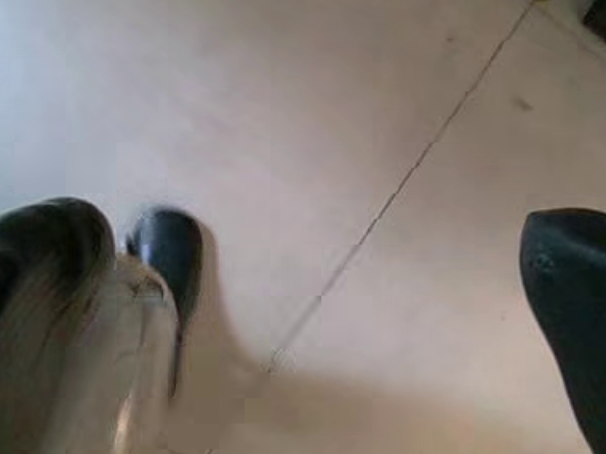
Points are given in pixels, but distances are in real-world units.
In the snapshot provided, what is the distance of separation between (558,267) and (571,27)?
0.70 m

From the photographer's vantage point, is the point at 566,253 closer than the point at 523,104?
Yes

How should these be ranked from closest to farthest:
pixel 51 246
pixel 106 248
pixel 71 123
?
pixel 51 246, pixel 106 248, pixel 71 123

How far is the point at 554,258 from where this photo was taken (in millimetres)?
92

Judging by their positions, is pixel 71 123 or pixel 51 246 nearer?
pixel 51 246

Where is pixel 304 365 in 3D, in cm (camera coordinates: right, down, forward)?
(0.1, 14.4, 69.9)

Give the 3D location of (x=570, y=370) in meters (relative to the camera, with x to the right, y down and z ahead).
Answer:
(0.037, 0.020, 0.094)

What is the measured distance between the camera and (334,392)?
709mm

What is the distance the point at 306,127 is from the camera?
65.9cm

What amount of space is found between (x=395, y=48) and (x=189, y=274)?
312mm

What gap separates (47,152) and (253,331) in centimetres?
27.5

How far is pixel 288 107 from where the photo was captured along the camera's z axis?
0.65 metres

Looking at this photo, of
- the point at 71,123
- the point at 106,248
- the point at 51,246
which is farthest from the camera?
the point at 71,123

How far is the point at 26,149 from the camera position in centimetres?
61.5

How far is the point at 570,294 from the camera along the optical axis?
0.09 meters

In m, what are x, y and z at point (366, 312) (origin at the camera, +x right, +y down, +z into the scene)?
(0.067, 0.089, 0.704)

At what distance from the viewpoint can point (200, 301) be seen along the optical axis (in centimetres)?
66.7

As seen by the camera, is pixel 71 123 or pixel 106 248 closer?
pixel 106 248

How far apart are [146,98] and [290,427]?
37.4 centimetres

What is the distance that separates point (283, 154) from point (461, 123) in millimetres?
196

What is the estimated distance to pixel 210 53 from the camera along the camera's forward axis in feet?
2.07

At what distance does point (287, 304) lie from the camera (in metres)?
0.68

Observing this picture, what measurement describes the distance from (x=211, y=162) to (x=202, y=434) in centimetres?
28.2
